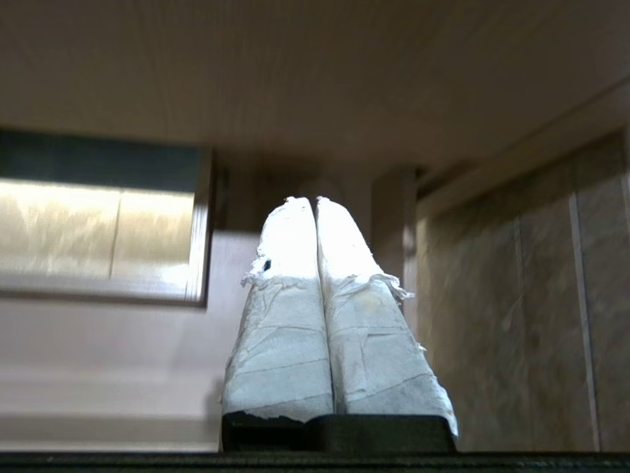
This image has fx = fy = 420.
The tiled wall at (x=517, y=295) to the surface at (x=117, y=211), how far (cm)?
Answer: 56.8 cm
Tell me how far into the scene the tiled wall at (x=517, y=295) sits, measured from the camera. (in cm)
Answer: 53.3 cm
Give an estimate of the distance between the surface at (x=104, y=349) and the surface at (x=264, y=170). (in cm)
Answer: 34.6 cm
